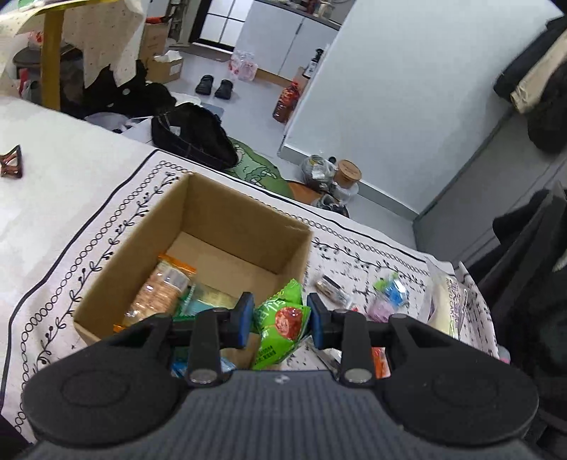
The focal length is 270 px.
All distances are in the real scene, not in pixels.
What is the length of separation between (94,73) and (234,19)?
83.36 inches

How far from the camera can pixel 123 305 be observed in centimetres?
21.0

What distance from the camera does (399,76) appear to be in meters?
0.958

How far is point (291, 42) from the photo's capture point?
182.7cm

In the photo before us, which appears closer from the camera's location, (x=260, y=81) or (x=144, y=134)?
(x=144, y=134)

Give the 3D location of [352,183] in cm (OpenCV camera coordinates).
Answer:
(35.2, -25.6, 124.0)

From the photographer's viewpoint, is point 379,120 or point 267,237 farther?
point 379,120

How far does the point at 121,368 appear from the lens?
5.4 centimetres

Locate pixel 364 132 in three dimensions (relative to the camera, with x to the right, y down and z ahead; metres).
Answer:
(0.419, -0.519, 1.207)

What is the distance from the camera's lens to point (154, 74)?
134.8 centimetres

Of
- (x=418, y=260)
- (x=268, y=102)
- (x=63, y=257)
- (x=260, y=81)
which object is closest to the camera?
(x=63, y=257)

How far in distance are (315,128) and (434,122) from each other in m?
0.620

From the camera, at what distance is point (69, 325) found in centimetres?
19.3

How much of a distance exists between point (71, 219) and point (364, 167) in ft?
4.427

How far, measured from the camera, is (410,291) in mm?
394

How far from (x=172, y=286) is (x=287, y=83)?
2.331 meters

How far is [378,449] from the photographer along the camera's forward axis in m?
0.035

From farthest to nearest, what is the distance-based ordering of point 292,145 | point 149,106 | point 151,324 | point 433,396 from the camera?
point 292,145 > point 149,106 > point 151,324 > point 433,396

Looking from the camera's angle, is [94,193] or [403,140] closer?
[94,193]

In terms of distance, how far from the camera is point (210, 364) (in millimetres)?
65

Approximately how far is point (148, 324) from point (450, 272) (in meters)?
0.576

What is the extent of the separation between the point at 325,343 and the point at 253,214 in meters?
0.205

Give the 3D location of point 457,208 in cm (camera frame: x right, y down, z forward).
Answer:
(91.4, -13.9, 113.4)
